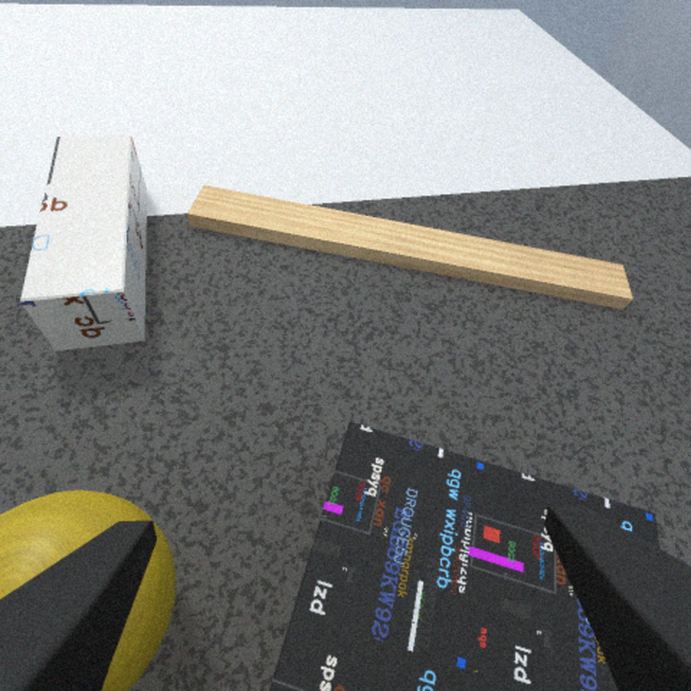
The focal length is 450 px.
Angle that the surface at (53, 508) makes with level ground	41°
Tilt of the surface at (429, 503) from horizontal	0°
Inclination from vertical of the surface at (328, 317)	90°
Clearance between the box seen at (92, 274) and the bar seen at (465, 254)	22 mm
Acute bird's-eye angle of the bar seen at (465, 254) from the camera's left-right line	9°
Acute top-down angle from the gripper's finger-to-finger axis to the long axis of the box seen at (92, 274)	78°
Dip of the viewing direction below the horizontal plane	54°
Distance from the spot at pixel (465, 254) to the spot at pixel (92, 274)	181 mm
